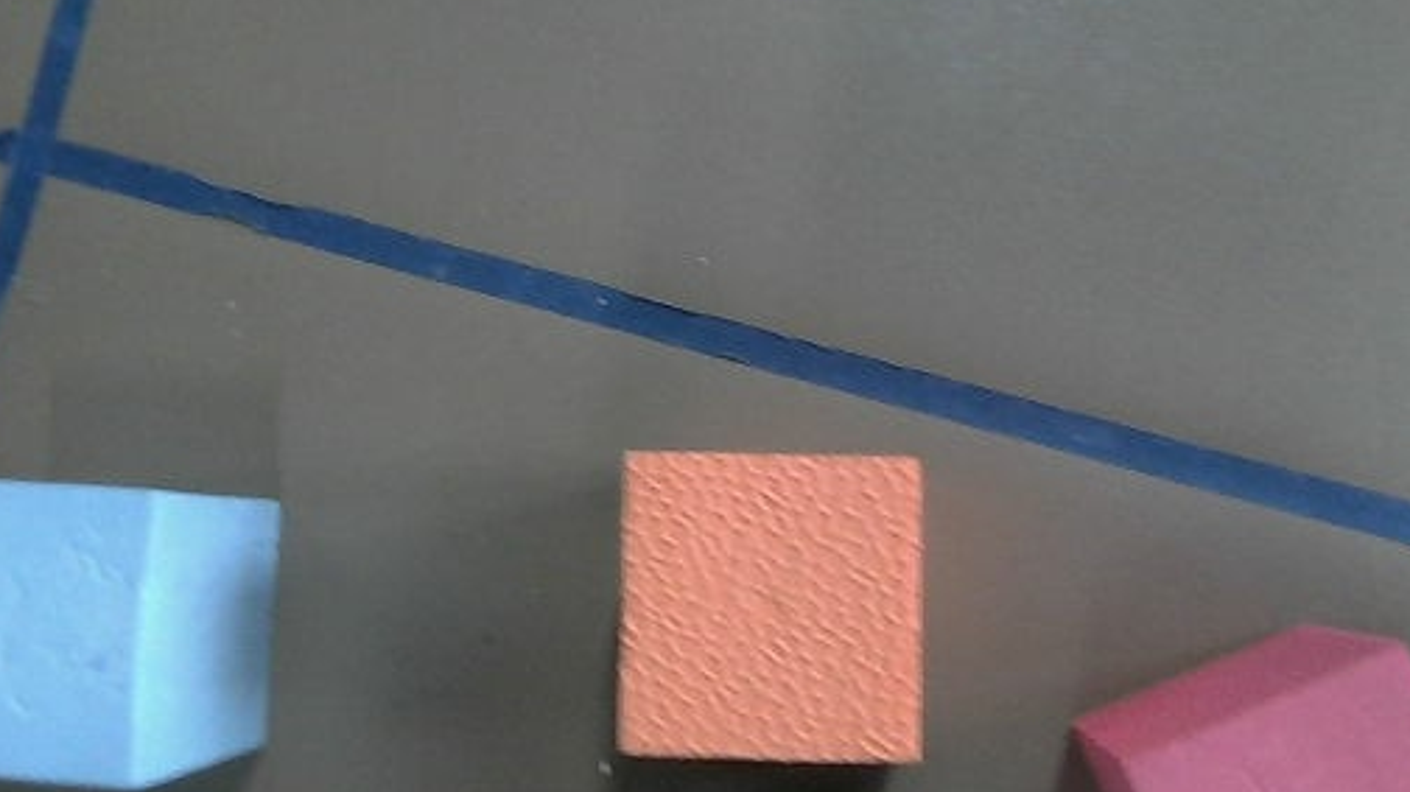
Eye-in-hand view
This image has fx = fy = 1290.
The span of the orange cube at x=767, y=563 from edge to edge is 6 centimetres.
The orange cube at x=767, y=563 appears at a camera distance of 26 centimetres.
